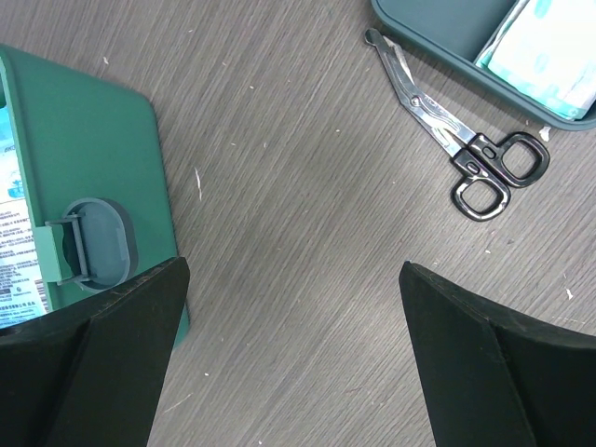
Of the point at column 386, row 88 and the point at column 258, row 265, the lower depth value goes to the point at column 386, row 88.
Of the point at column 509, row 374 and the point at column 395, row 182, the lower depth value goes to the point at column 509, row 374.
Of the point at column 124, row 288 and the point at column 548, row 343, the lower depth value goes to the point at column 548, row 343.
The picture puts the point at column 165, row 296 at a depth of 12.4 cm.
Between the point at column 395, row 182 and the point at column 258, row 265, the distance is 11.9 cm.
